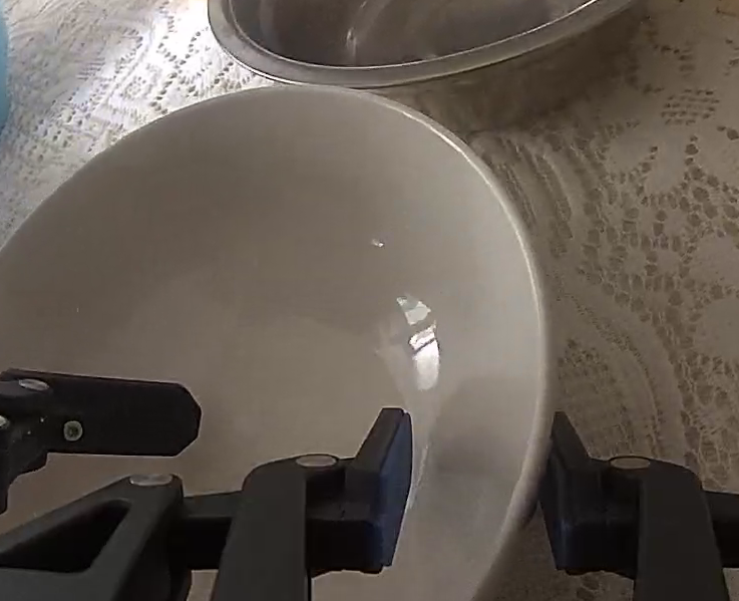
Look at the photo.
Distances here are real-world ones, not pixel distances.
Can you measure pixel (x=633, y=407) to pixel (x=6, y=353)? ~0.157 metres
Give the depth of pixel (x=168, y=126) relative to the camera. ~0.179 metres
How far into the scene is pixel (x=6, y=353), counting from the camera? ~0.177 metres
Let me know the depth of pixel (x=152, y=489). ~0.089 metres
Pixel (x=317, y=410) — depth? ~0.176 metres
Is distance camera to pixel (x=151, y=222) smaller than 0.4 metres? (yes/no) Yes
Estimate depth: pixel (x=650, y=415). ~0.168 metres
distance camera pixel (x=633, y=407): ~0.171 metres
